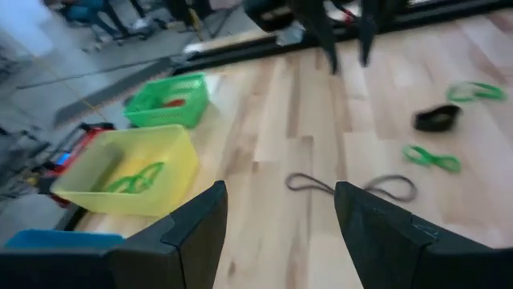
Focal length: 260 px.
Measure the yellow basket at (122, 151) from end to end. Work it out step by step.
Physical size: about 19.7 cm
Endpoints: (66, 170), (195, 170)
Size in pixels = 195 - 66 = 129 px
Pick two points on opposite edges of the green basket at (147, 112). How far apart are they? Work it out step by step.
Physical size: about 15.5 cm
Endpoints: (132, 100), (208, 100)
Size in pixels = 208 - 132 = 76 px
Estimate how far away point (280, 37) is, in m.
0.609
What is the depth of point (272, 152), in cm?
39.0
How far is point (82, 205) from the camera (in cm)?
38.6
